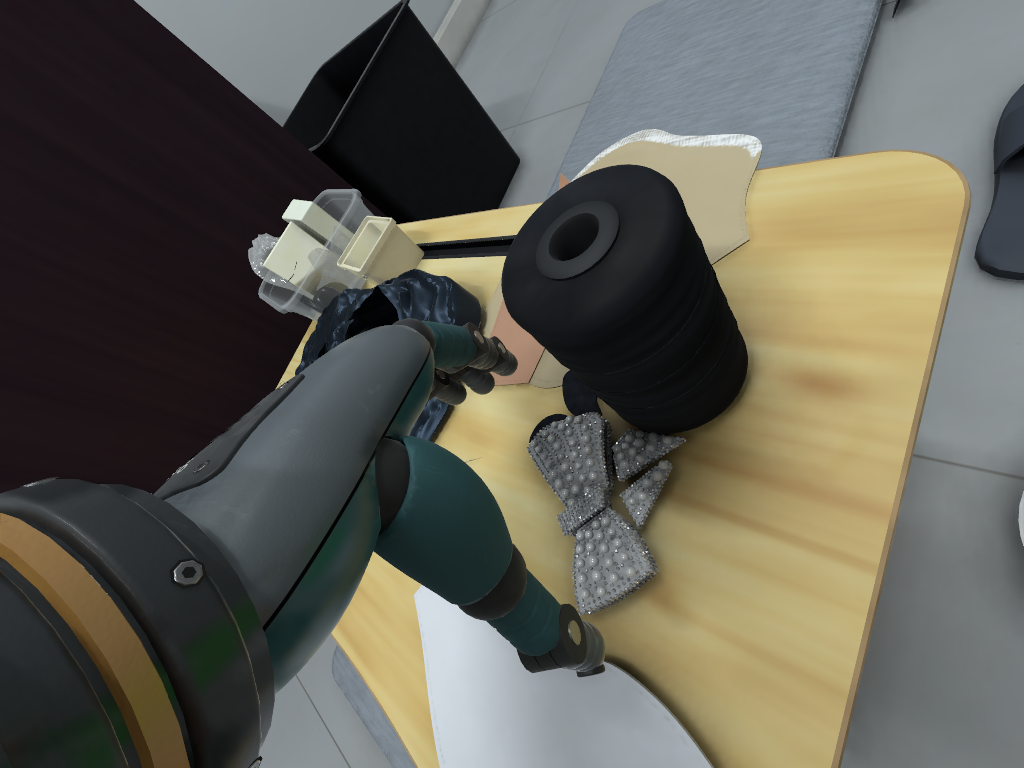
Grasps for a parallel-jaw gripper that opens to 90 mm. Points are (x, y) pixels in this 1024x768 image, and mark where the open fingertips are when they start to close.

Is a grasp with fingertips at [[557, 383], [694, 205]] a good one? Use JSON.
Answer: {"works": true}

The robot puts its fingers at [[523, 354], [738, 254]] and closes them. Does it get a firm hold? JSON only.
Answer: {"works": true}

